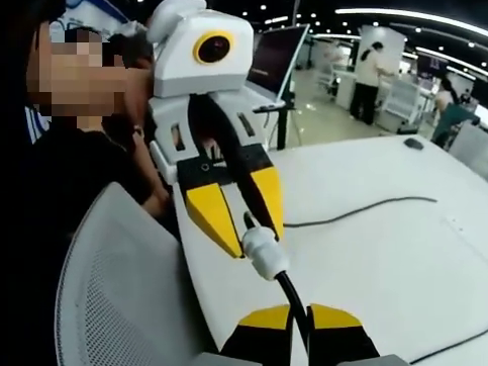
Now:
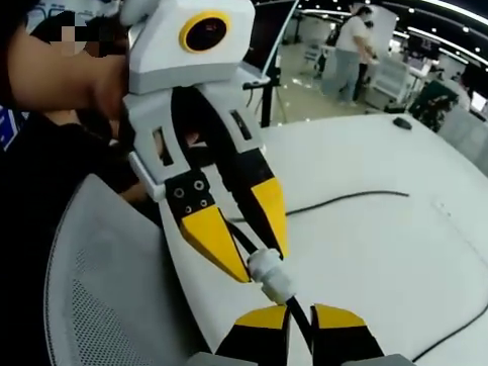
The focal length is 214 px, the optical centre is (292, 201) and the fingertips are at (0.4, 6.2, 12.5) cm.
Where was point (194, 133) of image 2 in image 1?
[210, 139]
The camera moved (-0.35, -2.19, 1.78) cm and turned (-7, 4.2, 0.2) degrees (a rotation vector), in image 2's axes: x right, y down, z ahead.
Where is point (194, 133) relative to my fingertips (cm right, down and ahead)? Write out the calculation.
Same point in image 1: (210, 139)
Lens distortion: too large to triangulate
Depth ≈ 14.5 cm
Right of the camera ≈ -7.5 cm
Down from the camera ≈ -5.2 cm
Offset = (right, down, depth) − fingertips = (-7.5, -5.2, 14.5) − (0.4, 6.2, 12.5) = (-7.9, -11.4, 2.0) cm
If I closed now, would that point be between the fingertips? no
